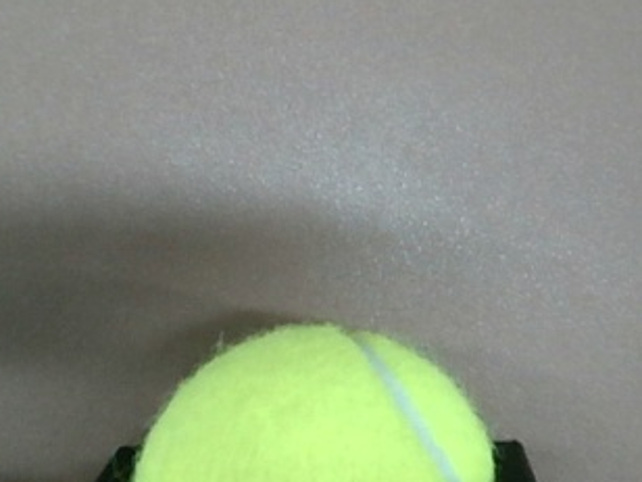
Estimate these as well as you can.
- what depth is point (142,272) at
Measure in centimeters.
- 17.2 cm
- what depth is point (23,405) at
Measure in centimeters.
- 17.0 cm
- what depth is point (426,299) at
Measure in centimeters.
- 17.6 cm
